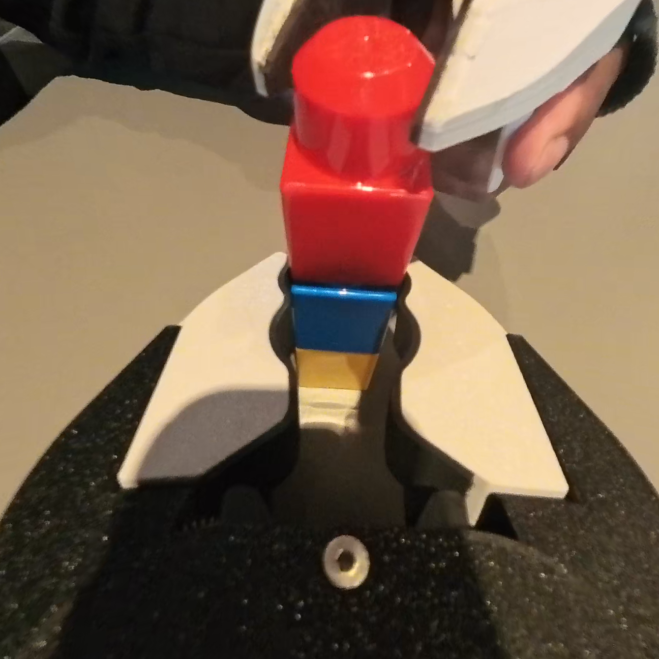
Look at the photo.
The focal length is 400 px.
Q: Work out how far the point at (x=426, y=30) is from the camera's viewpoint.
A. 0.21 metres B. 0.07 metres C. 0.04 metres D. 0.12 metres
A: D.
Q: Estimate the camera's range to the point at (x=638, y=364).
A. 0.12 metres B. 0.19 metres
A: B.
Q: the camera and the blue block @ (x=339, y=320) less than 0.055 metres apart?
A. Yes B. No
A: B.
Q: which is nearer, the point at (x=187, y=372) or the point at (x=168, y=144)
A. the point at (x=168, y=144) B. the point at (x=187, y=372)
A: B.
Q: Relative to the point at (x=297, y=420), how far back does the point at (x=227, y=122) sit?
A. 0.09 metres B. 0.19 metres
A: B.
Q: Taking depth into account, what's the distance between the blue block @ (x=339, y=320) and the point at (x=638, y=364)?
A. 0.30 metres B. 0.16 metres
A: B.
